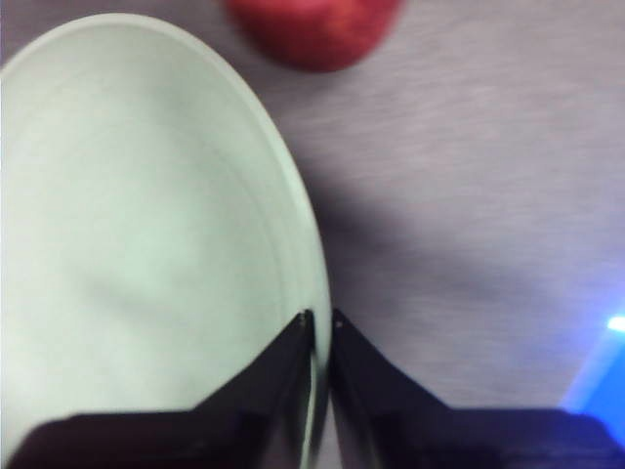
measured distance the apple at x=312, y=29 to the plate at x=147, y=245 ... 0.11 m
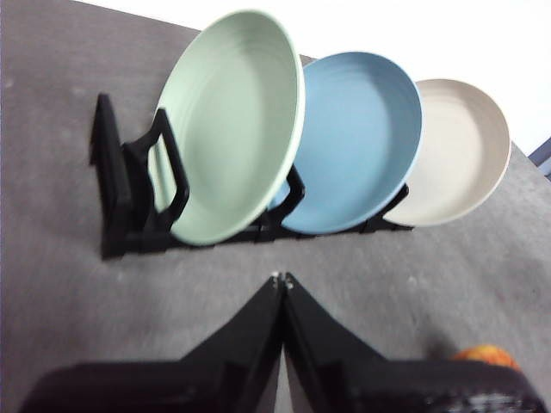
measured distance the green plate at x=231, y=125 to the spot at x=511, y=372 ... 0.34 m
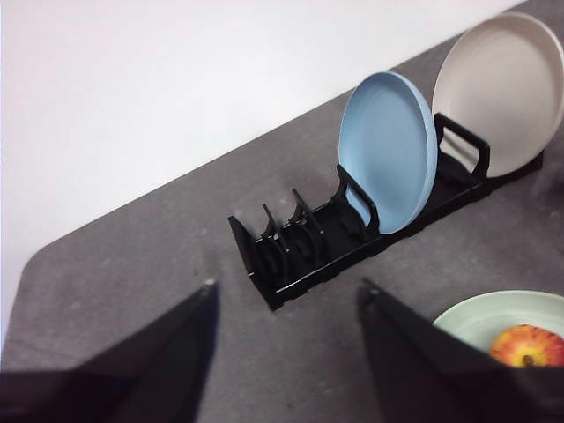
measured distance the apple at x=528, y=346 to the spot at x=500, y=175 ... 0.25 m
